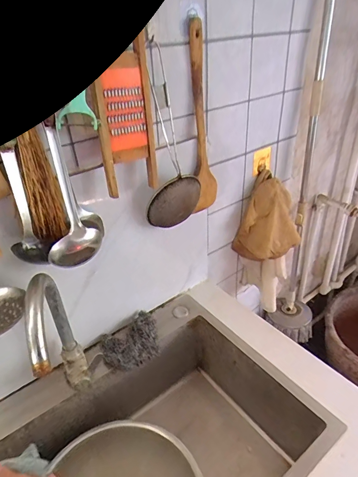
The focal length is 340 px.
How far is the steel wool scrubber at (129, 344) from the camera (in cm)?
75.1
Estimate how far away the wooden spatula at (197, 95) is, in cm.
69.2
